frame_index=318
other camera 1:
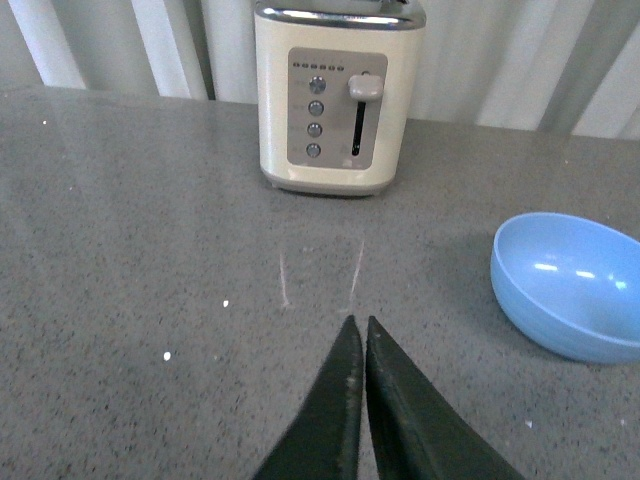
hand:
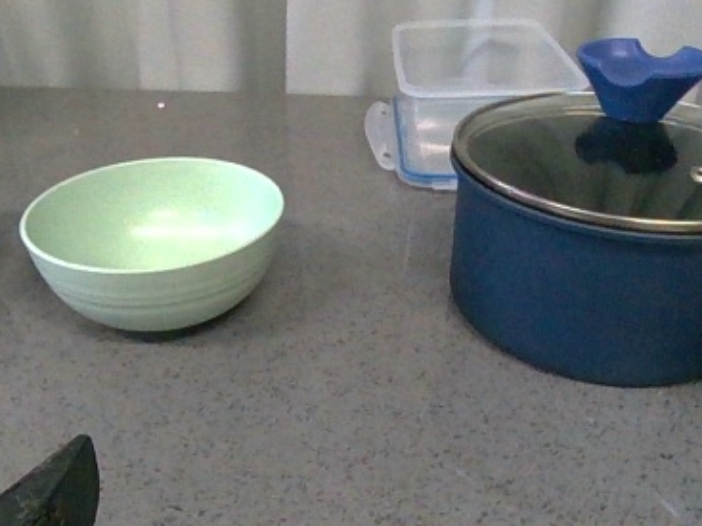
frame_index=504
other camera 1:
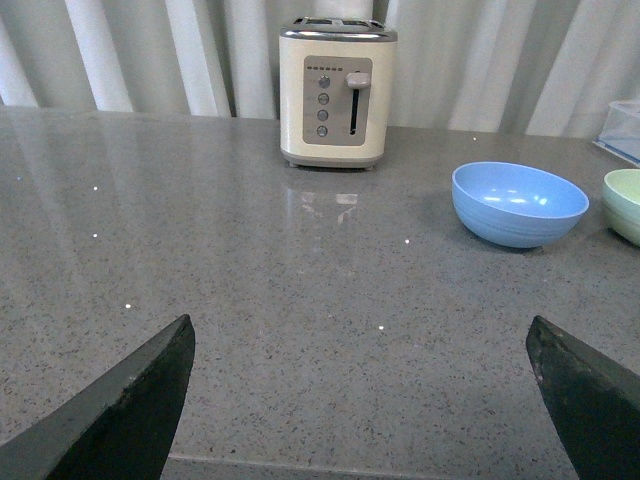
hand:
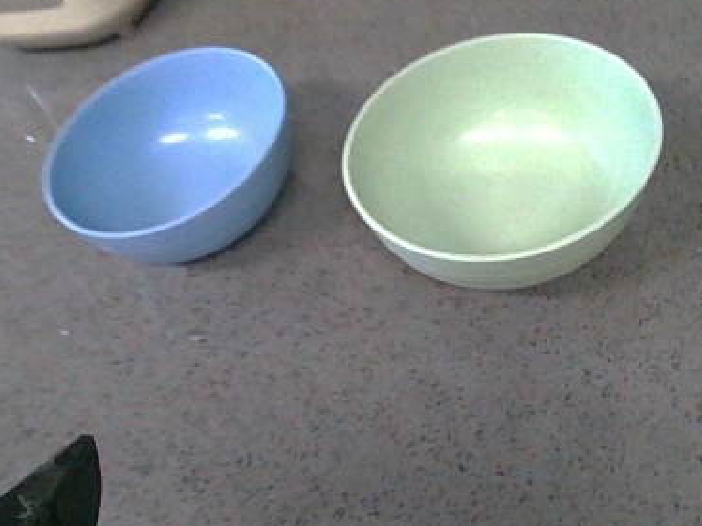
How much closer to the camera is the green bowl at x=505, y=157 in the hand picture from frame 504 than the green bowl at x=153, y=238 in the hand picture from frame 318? 0.072 m
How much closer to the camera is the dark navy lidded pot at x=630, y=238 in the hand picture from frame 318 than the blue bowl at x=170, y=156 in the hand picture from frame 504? 0.131 m
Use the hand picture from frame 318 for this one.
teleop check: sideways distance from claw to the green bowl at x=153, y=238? left 0.114 m
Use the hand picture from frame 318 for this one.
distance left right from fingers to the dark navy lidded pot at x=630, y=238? right 0.111 m
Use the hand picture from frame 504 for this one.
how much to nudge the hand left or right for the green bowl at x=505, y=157 right 0.075 m
